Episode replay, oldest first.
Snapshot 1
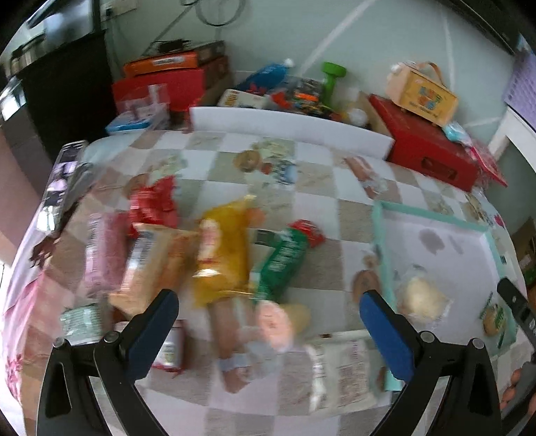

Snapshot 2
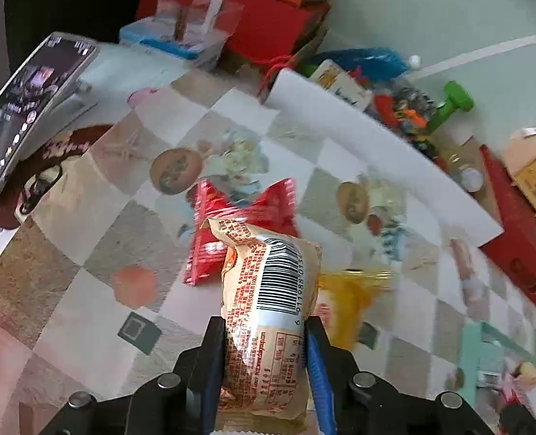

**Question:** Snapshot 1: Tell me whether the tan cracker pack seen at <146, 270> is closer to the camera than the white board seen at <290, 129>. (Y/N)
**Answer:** Y.

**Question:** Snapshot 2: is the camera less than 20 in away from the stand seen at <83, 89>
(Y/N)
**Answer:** Y.

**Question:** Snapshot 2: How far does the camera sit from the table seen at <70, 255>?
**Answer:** 6.6 in.

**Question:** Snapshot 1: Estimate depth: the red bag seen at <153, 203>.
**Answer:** 8.0 in.

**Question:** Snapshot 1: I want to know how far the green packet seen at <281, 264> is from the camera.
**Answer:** 7.0 in.

